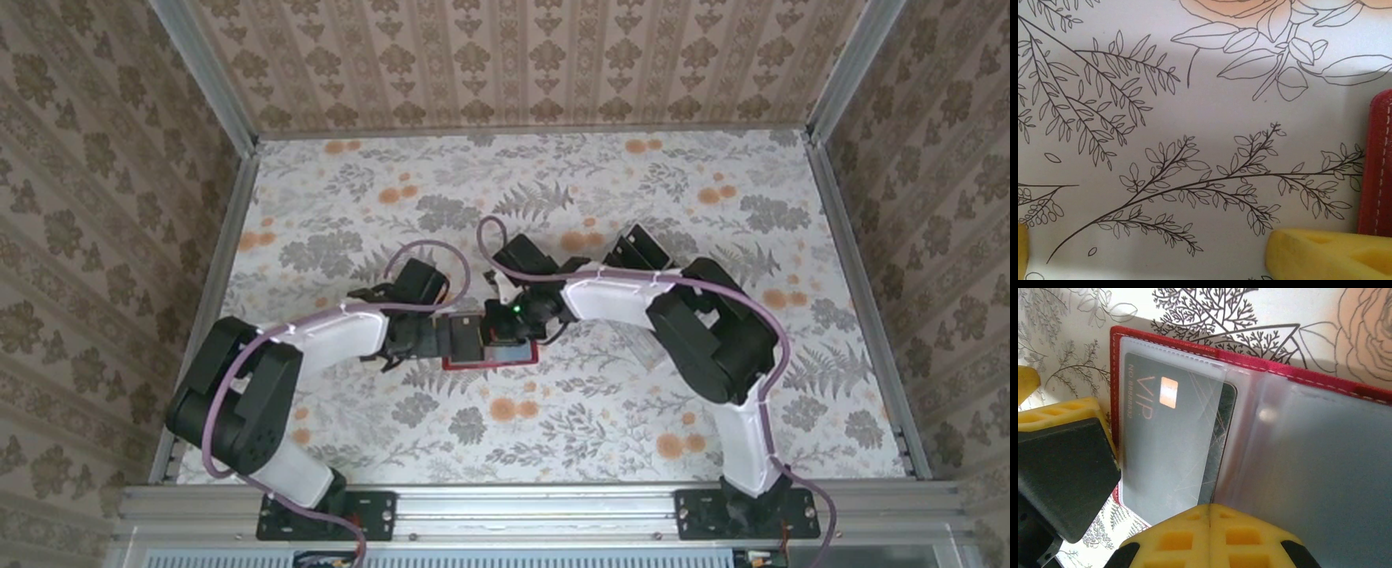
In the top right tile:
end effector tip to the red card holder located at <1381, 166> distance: 6.4 cm
